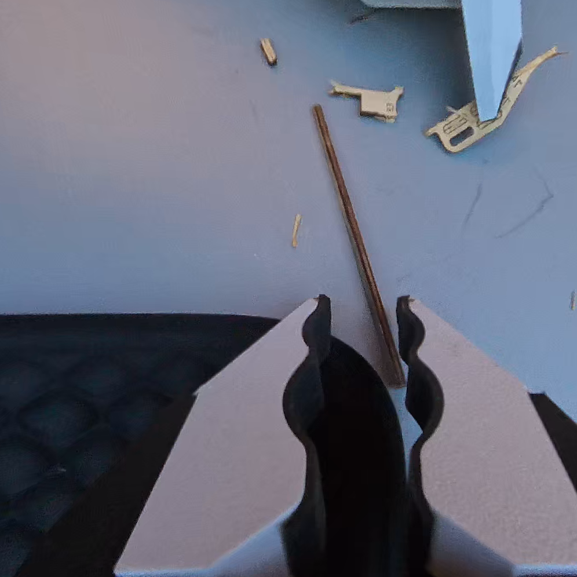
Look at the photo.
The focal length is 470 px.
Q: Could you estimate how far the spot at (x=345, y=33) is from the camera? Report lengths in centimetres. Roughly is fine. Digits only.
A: 19
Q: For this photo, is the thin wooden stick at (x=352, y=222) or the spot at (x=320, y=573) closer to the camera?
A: spot at (x=320, y=573)
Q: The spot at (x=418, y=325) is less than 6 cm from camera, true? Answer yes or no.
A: No
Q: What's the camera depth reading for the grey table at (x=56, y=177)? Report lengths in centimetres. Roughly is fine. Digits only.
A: 17
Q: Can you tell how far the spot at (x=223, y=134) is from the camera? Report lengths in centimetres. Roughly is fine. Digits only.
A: 18
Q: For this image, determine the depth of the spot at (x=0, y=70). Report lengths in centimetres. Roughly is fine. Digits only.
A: 18
